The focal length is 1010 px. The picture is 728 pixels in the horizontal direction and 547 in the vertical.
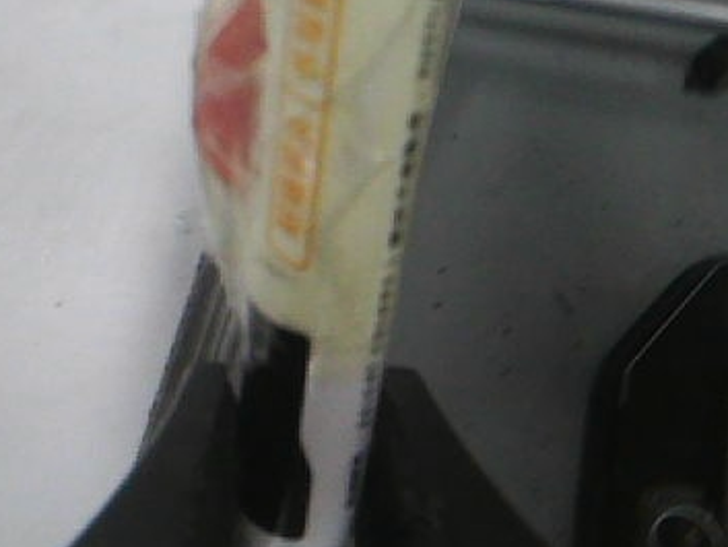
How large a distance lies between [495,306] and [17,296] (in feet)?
2.930

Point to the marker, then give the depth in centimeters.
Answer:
[347,112], 8.0 centimeters

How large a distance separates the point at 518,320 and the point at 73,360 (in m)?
0.885

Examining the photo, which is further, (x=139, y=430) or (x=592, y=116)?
(x=592, y=116)

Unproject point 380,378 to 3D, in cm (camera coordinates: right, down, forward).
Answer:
(0.2, 1.0, 10.1)

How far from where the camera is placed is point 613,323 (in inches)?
40.38

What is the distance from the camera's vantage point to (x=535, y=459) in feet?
3.257

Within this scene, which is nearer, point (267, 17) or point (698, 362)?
point (267, 17)

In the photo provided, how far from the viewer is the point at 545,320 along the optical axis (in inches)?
40.51

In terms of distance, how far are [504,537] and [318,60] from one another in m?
0.040

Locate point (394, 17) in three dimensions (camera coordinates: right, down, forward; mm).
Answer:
(2, -19, 75)

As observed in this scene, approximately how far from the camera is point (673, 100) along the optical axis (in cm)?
109.0

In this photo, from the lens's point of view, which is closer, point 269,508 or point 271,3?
point 271,3

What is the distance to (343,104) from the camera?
0.260ft

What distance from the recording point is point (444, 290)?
104.3 cm

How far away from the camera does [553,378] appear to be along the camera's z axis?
1.012m

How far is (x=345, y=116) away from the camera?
0.263ft
